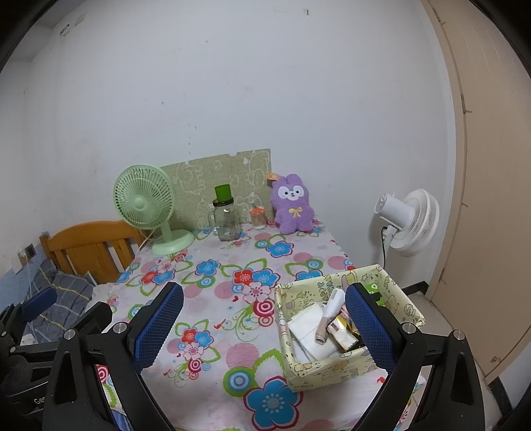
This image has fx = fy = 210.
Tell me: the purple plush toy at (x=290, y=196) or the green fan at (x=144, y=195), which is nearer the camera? green fan
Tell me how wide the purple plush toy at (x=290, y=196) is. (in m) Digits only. 0.12
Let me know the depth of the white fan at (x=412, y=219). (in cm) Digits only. 65
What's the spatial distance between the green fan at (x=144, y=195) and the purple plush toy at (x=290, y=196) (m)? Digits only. 0.48
